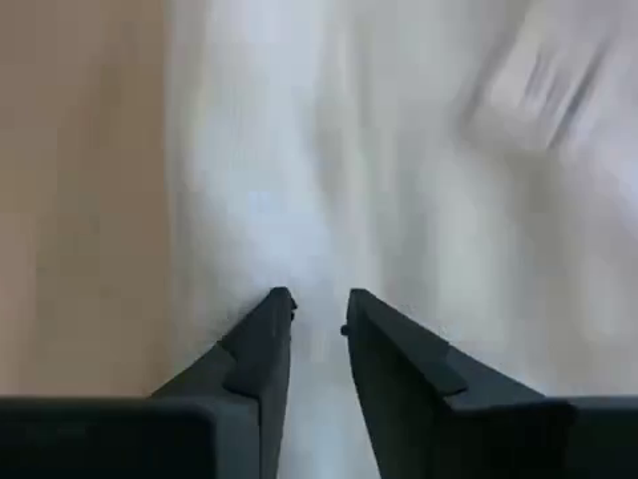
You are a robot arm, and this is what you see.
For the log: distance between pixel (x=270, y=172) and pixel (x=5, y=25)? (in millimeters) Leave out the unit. 125
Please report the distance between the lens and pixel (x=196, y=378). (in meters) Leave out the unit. 0.061
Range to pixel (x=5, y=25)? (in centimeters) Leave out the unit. 16.2
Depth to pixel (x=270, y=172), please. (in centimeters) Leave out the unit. 14.8
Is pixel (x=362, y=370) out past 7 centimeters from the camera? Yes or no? yes
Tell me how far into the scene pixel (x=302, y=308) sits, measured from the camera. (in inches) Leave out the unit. 5.5
